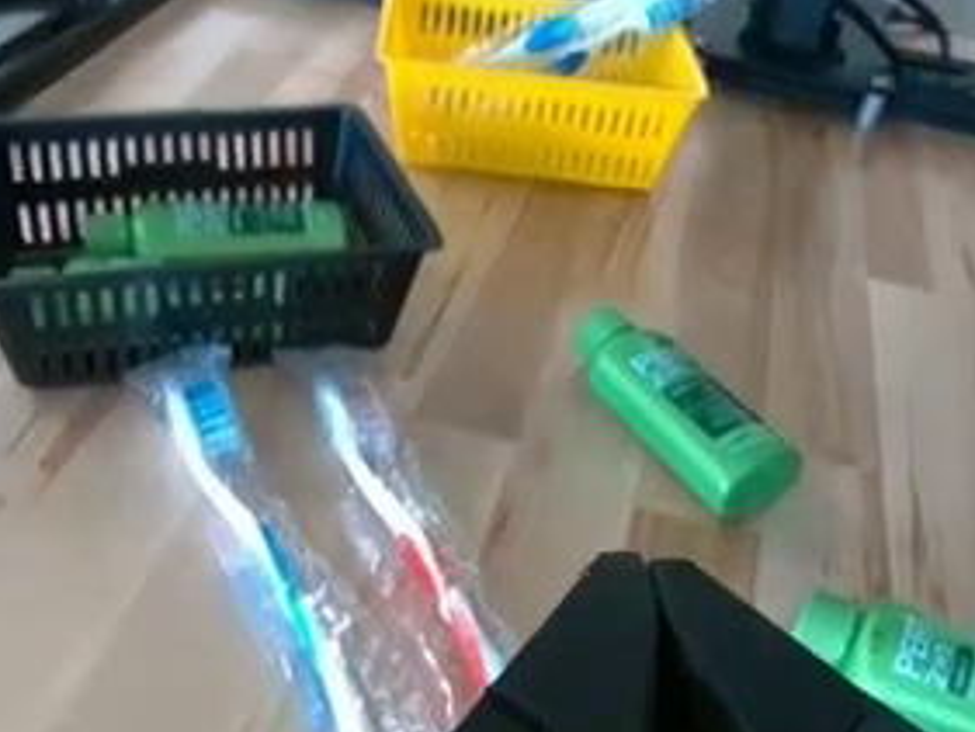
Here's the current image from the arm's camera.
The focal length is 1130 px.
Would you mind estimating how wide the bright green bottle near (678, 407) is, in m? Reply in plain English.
0.032 m wide.
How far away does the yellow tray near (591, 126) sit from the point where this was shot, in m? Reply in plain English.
Depth: 0.523 m.
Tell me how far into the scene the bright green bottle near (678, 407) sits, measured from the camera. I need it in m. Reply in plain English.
It's about 0.391 m away.
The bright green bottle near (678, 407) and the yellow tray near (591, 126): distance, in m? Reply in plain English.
Somewhere around 0.190 m.
